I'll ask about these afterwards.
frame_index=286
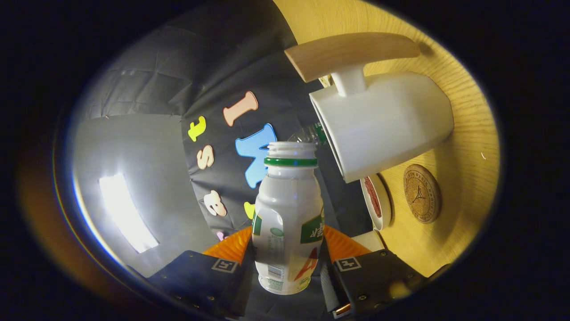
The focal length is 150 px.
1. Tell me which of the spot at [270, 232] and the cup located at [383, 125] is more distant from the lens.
The spot at [270, 232]
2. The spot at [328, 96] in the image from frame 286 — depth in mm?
65 mm
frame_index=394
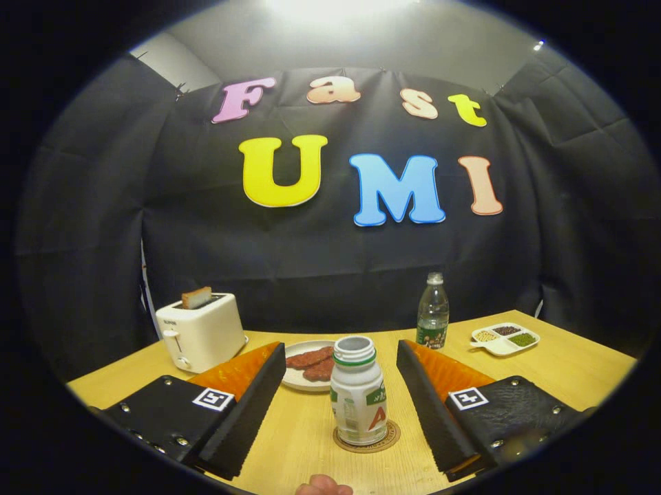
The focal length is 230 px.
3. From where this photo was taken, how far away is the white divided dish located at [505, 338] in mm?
371 mm
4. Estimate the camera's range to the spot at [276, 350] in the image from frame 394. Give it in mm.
126 mm
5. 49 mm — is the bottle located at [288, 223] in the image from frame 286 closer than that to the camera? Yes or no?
No
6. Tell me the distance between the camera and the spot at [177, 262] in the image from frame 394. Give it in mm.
679 mm
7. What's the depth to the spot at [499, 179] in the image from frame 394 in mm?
753 mm
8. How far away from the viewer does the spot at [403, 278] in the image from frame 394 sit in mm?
747 mm
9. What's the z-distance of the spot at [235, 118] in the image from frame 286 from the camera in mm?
905 mm
